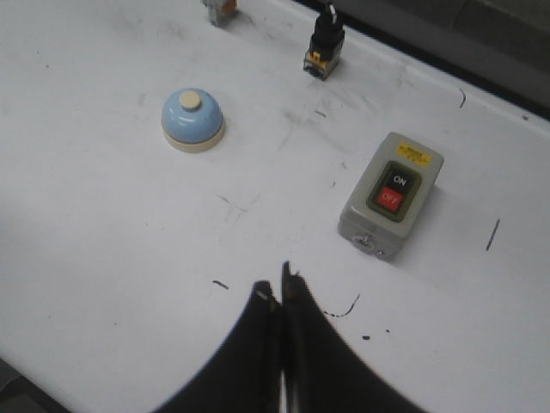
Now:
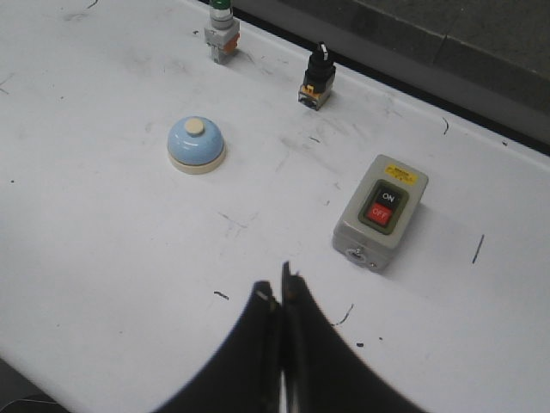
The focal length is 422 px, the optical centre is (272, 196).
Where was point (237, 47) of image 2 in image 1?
[237, 7]
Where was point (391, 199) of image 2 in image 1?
[403, 182]
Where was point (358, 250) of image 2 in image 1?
[366, 238]
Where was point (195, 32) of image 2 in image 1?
out of view
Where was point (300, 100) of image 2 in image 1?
[305, 68]
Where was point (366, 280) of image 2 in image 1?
[373, 268]
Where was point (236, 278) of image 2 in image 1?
[236, 266]
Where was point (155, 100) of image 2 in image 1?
[148, 69]
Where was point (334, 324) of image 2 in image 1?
[339, 317]
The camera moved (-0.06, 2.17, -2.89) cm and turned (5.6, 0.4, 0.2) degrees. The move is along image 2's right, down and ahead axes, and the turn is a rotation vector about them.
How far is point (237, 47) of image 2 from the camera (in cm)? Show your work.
Same point in image 1: (237, 7)
Lens distortion: small
With the camera's turn undone = (237, 7) rotated by (-5.6, -0.4, -0.2) degrees = (235, 55)
Parallax in y = 55 - 47 = 8 px, too small to triangulate
Depth ≈ 56.4 cm
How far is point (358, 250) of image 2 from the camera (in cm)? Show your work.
Same point in image 1: (366, 238)
Lens distortion: small
With the camera's turn undone = (366, 238) rotated by (-5.6, -0.4, -0.2) degrees = (364, 280)
Parallax in y = 280 - 250 = 30 px
Pixels from centre = 280 - 196 = 84 px
Depth = (focal length · move down - pixels from centre · move ahead) / parallax = (422 · 2.17 - 84 · (-2.89)) / 30 = (915.74 - (-242.76)) / 30 = 1158.5 / 30 = 38.6 cm
